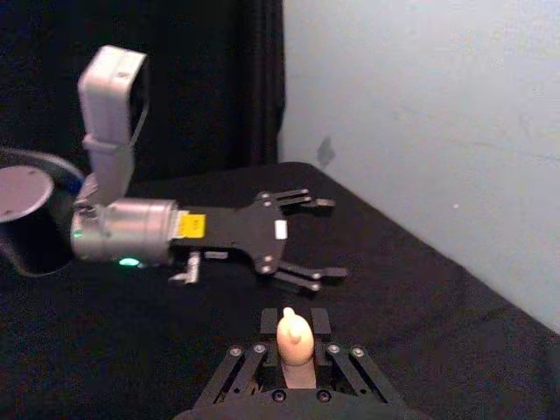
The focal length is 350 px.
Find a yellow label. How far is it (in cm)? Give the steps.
Pixel: (191, 225)
Edge pixels: (177, 225), (205, 227)
Span in the image = √((205 - 177)² + (227 - 225)²) = 28 px
Actual span ≈ 2.4 cm
Distance = focal length × actual span / span in the image = 350 × 2.4 / 28 = 30.0 cm
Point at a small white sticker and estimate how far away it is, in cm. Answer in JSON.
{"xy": [281, 225], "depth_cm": 30.5}
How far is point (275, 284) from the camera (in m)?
0.285
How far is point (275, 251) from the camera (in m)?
0.286
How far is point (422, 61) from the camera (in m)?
0.477
